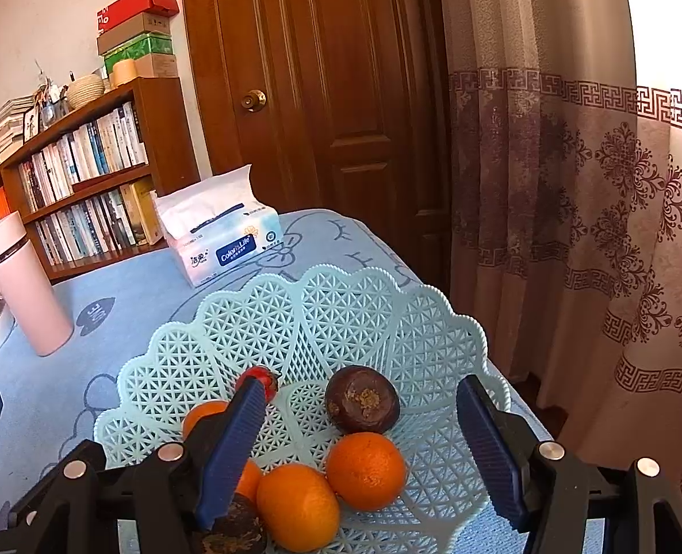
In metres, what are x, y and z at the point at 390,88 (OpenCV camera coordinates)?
(0.146, -0.577, 0.968)

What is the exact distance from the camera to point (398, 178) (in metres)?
1.095

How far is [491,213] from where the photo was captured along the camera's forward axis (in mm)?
728

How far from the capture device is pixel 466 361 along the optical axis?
0.168 meters

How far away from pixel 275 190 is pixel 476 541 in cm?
113.3

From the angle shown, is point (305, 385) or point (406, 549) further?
point (305, 385)

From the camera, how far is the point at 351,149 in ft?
3.494

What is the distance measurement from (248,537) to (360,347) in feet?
0.467

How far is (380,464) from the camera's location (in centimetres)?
13.5

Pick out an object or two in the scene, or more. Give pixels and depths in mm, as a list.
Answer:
- mint-green lattice basket (303, 288): 248 mm

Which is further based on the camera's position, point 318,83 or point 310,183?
point 310,183

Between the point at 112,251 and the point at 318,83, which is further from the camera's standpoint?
the point at 112,251

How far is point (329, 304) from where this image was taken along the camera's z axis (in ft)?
0.803

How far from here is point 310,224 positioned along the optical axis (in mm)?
460

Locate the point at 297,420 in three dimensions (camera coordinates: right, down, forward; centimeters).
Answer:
(-2.7, 8.7, 20.3)

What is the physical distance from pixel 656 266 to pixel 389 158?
0.863 meters

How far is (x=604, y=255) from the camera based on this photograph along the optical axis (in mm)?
602

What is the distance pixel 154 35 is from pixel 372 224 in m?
0.977
